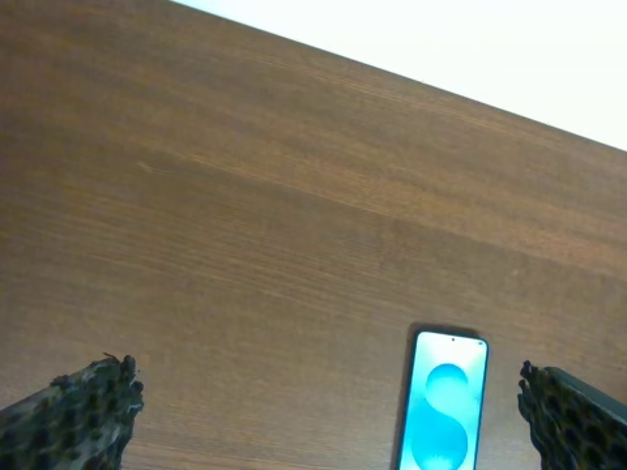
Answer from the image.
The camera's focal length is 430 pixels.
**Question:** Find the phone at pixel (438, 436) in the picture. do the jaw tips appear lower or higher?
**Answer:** higher

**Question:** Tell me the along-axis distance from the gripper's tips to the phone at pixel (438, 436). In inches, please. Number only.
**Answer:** 8.1

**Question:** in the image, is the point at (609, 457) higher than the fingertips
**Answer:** no

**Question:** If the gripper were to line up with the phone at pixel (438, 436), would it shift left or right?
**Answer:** right

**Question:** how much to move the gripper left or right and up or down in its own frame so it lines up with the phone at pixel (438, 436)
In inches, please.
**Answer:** right: 3.7; down: 10.8

